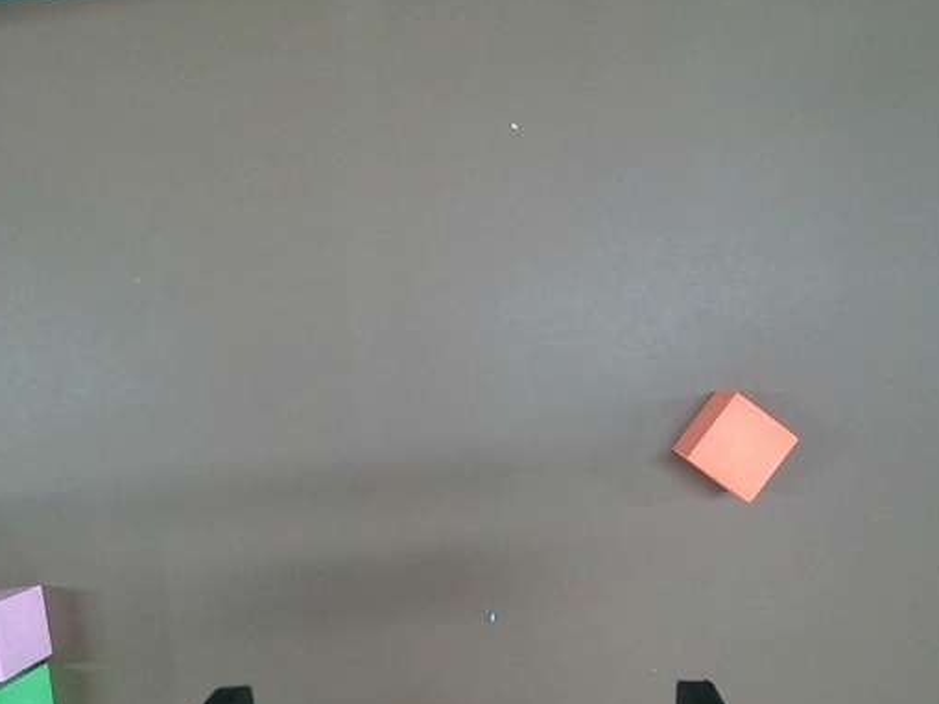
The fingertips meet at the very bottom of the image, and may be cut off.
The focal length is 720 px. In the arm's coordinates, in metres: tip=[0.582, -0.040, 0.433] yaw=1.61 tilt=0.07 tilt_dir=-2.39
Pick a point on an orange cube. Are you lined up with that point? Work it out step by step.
Orange cube: at (736, 445)
Spot straight below the gripper: (520, 474)
Offset right in the picture ≈ 0.164 m
Offset up in the picture ≈ 0.026 m
Picture right, in the arm's axes = (cos(yaw), sin(yaw)) = (cos(1.61), sin(1.61)) = (-0.039, 0.999)
Picture up, in the arm's axes = (-sin(yaw), cos(yaw)) = (-0.999, -0.039)
Move = offset right * picture right + offset up * picture up = 0.164 * (-0.039, 0.999) + 0.026 * (-0.999, -0.039) = (-0.032, 0.163) m
Goal = tip + move = (0.582, -0.040) + (-0.032, 0.163) = (0.550, 0.123) m
Length of the move = sqrt((-0.032)^2 + 0.163^2) = 0.166 m
Lined up (within 0.02 m)? 0.166 >= 0.02, so no
